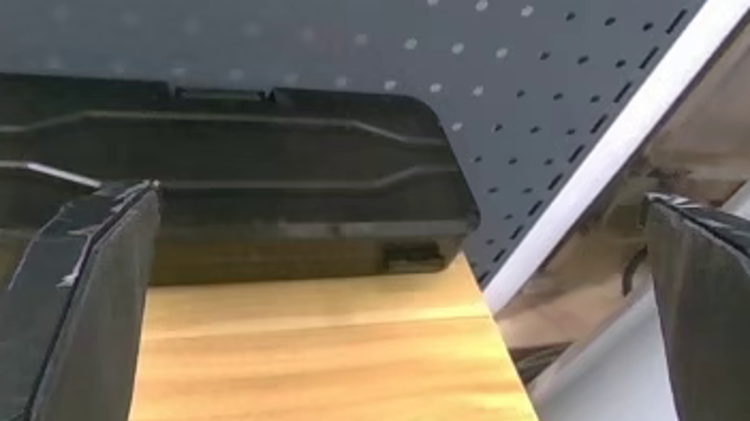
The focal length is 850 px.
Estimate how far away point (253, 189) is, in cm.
31.5
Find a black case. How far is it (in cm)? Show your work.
Location: (208, 182)
Opposite edges: (216, 88), (216, 283)
Size in pixels = 283 - 88 = 195 px
Real size: about 7.8 cm
Distance from the camera = focal length * real size / size in pixels = 850 * 7.8 / 195 = 34.0 cm
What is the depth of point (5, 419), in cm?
7.4
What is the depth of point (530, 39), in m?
0.38
